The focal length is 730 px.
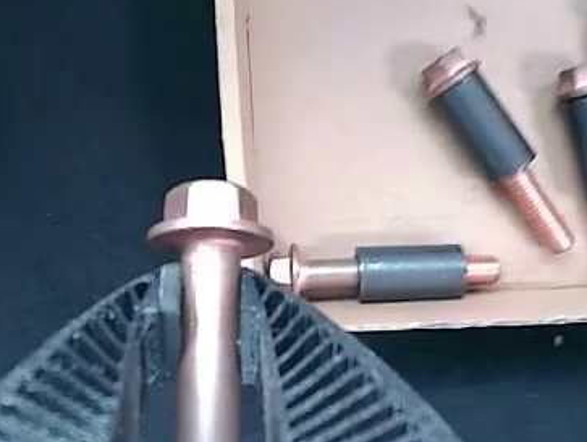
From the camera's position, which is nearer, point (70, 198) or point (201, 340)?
point (201, 340)

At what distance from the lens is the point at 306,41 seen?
221 millimetres

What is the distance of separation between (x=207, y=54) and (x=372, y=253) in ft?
0.259

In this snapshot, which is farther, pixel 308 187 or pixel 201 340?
pixel 308 187

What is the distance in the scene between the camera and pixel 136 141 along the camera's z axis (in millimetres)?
223

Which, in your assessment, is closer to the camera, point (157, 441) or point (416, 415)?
point (416, 415)

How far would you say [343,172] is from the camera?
225mm

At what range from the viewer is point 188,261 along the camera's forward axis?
134 mm

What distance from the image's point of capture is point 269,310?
0.413 ft

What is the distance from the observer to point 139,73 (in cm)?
22.2

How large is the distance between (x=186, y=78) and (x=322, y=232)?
0.063 meters

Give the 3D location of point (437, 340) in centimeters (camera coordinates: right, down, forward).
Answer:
(4.6, 3.8, 23.8)

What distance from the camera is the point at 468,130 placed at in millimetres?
217

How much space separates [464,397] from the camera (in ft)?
0.781

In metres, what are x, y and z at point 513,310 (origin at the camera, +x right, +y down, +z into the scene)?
(0.063, 0.025, 0.215)

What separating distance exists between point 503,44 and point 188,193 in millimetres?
132

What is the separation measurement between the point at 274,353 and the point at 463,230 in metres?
0.130
